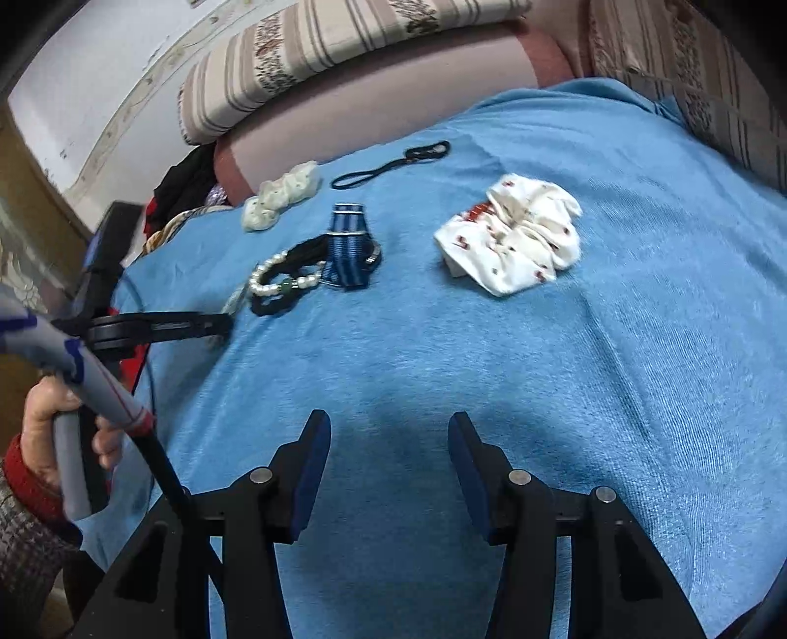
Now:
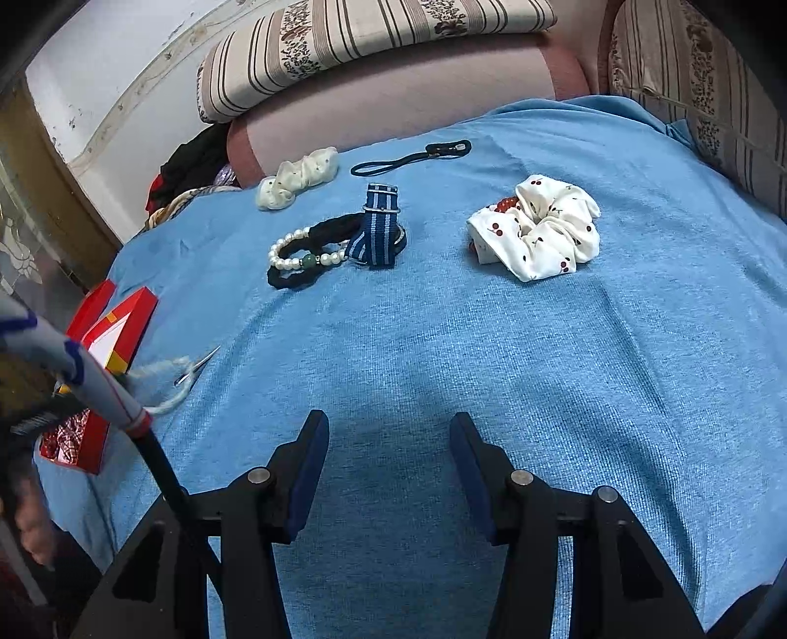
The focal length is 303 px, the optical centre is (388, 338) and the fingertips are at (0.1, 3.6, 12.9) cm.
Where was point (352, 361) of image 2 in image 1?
[327, 390]
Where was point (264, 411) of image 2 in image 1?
[249, 440]
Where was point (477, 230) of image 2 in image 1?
[443, 245]
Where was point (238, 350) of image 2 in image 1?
[223, 381]
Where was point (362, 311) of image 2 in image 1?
[335, 338]
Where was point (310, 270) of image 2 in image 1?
[288, 295]
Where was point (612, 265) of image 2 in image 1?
[597, 268]
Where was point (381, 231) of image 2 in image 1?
[347, 255]
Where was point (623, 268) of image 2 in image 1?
[609, 270]
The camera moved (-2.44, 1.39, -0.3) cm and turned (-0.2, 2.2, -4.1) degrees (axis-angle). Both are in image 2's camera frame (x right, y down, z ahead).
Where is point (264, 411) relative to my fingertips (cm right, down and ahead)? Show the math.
In image 1: (249, 440)
Lens distortion: too large to triangulate
Depth: about 17.0 cm
Right of the camera: about -7.5 cm
Down from the camera: about 4.4 cm
Offset = (right, down, depth) - fingertips = (-7.5, 4.4, 17.0) - (0.1, 3.6, 12.9) = (-7.6, 0.8, 4.1) cm
Would closing now pinch that exact spot? no
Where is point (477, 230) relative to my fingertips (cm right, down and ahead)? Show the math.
In image 1: (443, 245)
Lens distortion: too large to triangulate
Depth: about 16.4 cm
Right of the camera: about 5.3 cm
Down from the camera: about -6.4 cm
Offset = (right, down, depth) - fingertips = (5.3, -6.4, 16.4) - (0.1, 3.6, 12.9) = (5.2, -10.0, 3.5) cm
Would closing now pinch that exact spot? no
